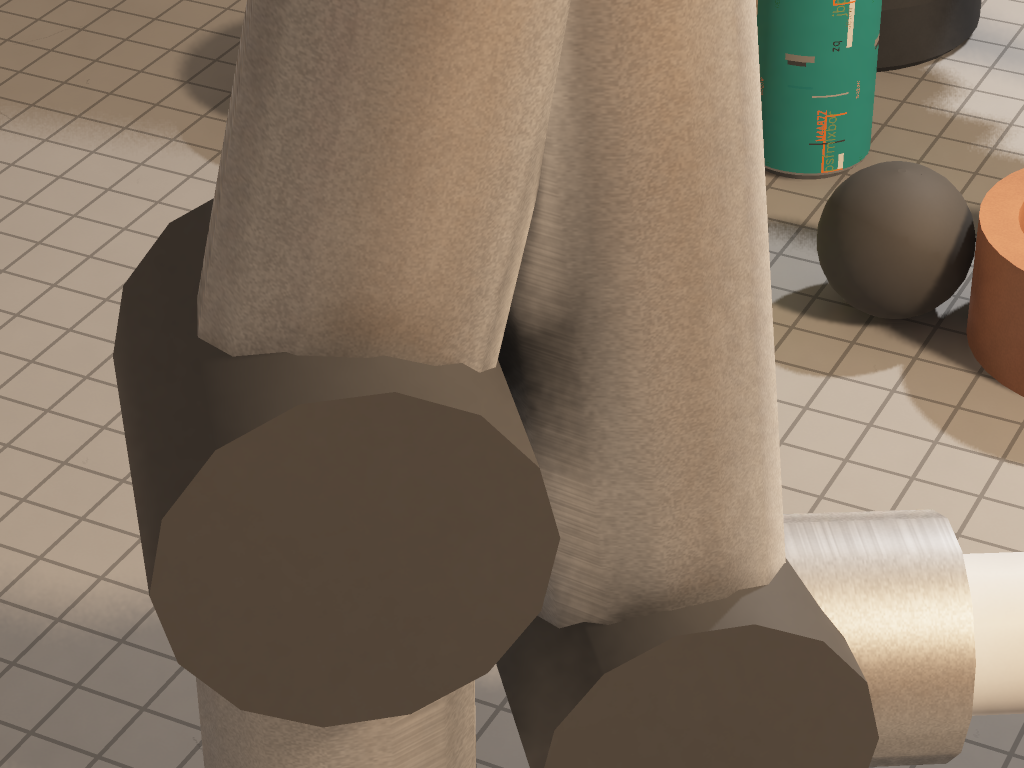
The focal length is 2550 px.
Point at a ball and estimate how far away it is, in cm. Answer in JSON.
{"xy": [896, 240], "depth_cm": 89.1}
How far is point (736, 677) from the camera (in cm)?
57.8
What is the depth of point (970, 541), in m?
0.816
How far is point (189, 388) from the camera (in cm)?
50.3
